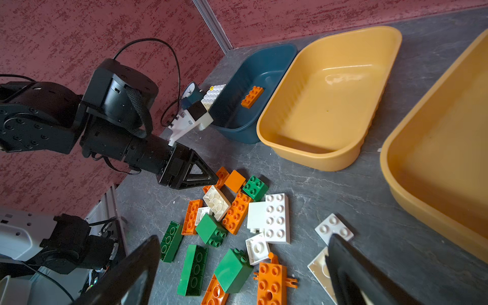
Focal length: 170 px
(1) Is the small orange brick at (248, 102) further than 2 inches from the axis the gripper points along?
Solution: Nope.
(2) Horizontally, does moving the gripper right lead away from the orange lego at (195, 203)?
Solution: Yep.
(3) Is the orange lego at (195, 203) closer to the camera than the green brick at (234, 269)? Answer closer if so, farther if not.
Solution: farther
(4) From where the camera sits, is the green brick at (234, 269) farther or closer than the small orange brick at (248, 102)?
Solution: closer
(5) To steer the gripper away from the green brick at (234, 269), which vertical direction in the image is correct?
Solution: up
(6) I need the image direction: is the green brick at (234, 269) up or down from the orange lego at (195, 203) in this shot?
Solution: down
